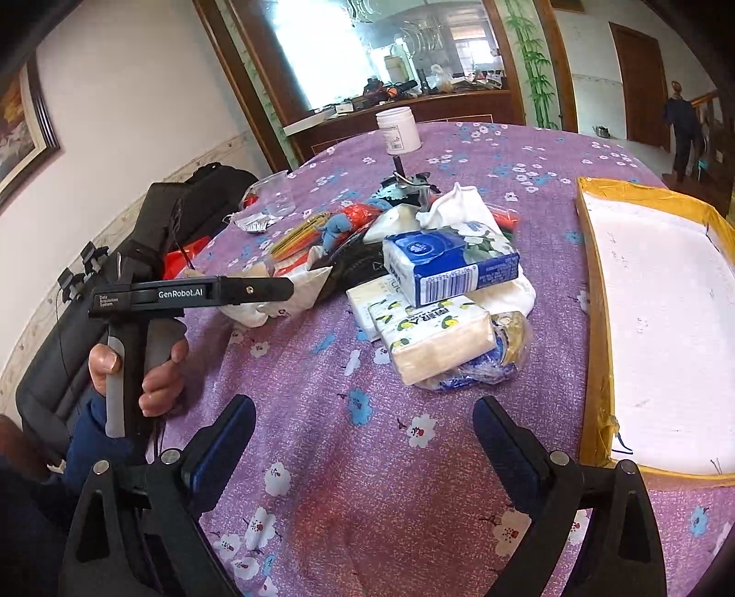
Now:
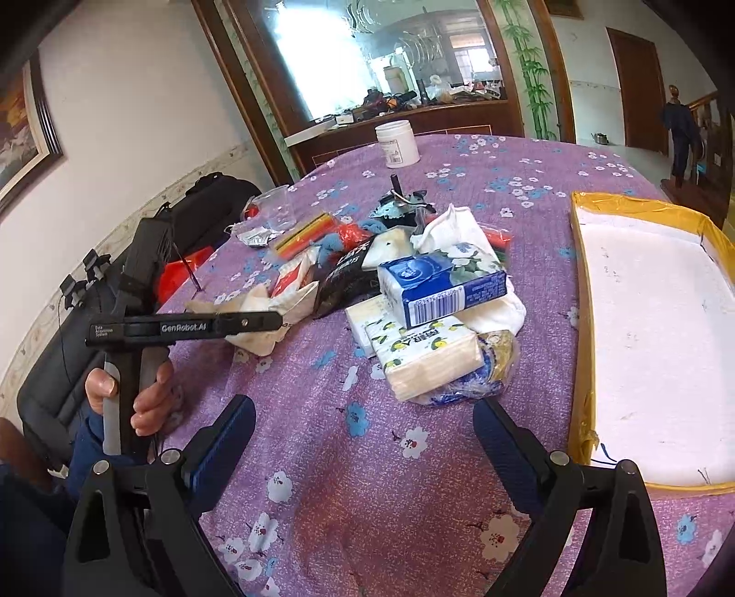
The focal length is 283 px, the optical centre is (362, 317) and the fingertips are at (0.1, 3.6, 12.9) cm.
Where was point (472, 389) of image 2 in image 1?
[484, 372]
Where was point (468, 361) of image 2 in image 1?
[480, 342]
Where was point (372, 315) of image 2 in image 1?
[375, 296]
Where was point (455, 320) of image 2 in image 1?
[466, 299]
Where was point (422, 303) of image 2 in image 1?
[435, 280]
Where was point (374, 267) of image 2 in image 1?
[378, 239]
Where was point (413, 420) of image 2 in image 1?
[420, 407]
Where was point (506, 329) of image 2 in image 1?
[517, 311]
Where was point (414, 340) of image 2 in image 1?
[422, 319]
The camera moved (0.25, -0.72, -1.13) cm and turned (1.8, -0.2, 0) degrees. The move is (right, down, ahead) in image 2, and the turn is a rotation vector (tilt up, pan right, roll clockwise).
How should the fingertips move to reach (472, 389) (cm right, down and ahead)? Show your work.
In image 1: (484, 372)
Lens distortion: small
With the camera's turn undone = (484, 372) rotated by (-1.8, 0.2, 0) degrees = (486, 381)
Shift in x = 486 − 472 = 14 px
Pixels from centre = 486 − 362 = 124 px
Depth = (focal length × move right − pixels from centre × move ahead) / shift = (283 × 0.25 − 124 × (-1.13)) / 14 = (70.75 − (-140.12)) / 14 = 210.87 / 14 = 15.1 cm
Right of the camera ≈ 6.4 cm
Down from the camera ≈ 4.2 cm
Offset = (right, down, depth) − fingertips = (6.4, 4.2, 15.1) − (0.1, 3.6, 12.9) = (6.3, 0.6, 2.2) cm
Between the fingers? no
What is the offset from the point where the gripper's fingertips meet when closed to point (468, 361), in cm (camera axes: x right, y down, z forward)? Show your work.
In image 1: (480, 342)
Lens distortion: small
With the camera's turn undone = (480, 342) rotated by (-1.8, 0.2, 0) degrees = (482, 351)
Shift in x = 482 − 468 = 14 px
Pixels from centre = 482 − 362 = 120 px
Depth = (focal length × move right − pixels from centre × move ahead) / shift = (283 × 0.25 − 120 × (-1.13)) / 14 = (70.75 − (-135.6)) / 14 = 206.35 / 14 = 14.7 cm
Right of the camera ≈ 5.9 cm
Down from the camera ≈ 2.4 cm
Offset = (right, down, depth) − fingertips = (5.9, 2.4, 14.7) − (0.1, 3.6, 12.9) = (5.8, -1.2, 1.8) cm
Between the fingers? no
